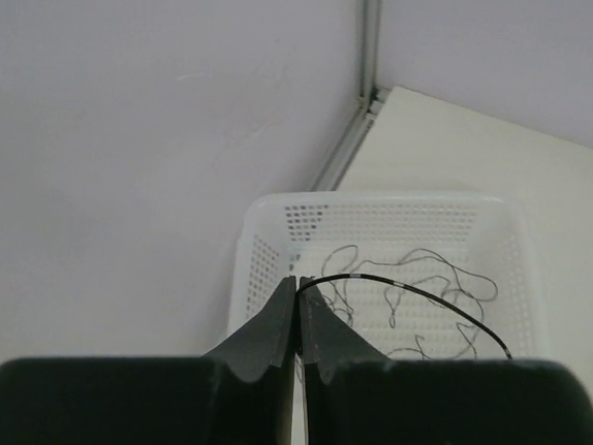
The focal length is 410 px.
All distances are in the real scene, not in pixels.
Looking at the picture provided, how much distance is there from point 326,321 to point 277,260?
19.09 inches

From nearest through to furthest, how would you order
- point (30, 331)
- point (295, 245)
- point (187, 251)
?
1. point (30, 331)
2. point (187, 251)
3. point (295, 245)

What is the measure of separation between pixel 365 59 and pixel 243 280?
1.376ft

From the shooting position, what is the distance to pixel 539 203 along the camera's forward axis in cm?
59.0

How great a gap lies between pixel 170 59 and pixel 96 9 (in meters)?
0.070

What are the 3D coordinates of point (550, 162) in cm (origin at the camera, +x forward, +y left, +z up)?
(61.5, -38.9, 9.2)

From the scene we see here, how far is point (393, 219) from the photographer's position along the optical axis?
21.26 inches

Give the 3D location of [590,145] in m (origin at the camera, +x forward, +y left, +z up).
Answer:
(0.613, -0.450, 0.119)

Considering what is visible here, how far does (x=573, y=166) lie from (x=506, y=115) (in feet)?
0.419

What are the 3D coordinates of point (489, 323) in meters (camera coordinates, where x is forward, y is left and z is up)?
(0.518, -0.251, -0.132)

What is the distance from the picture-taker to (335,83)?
621 millimetres

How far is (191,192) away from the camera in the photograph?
1.308 ft

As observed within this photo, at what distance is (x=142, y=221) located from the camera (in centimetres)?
34.8

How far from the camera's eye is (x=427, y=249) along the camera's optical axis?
57.4 cm

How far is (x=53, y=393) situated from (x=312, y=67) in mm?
541

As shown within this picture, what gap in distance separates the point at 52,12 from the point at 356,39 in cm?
49.0

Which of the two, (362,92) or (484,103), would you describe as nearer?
(484,103)

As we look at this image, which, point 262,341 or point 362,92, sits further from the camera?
point 362,92

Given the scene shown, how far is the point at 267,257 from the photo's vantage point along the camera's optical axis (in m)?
0.548

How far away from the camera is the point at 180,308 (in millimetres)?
469

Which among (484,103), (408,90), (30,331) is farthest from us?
(408,90)

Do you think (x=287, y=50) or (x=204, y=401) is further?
(x=287, y=50)

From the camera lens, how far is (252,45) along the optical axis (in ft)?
1.277
